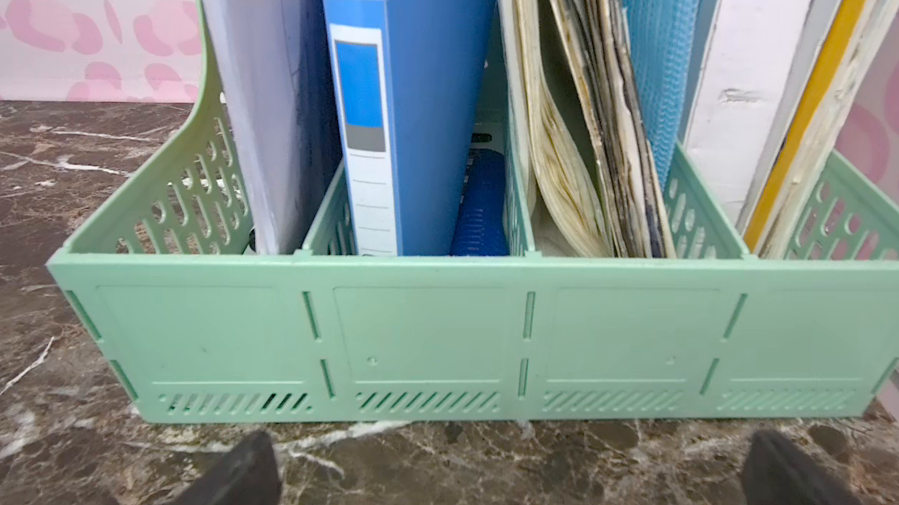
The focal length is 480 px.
the blue rectangle at (360, 71) left-right relation to gripper	left
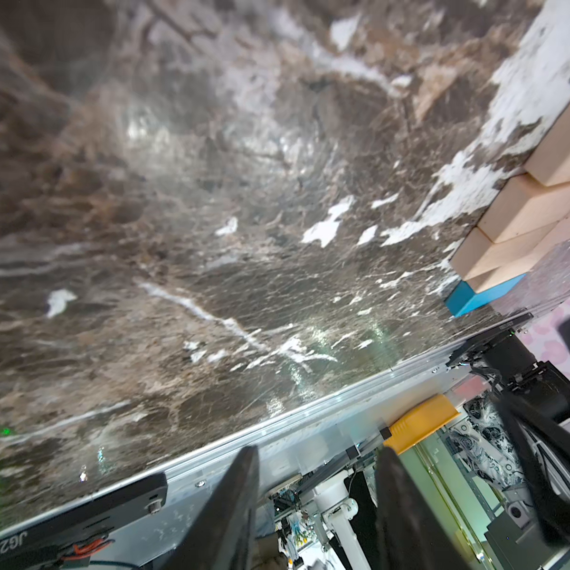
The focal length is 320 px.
the teal block at (462, 301) left-right relation to gripper	right
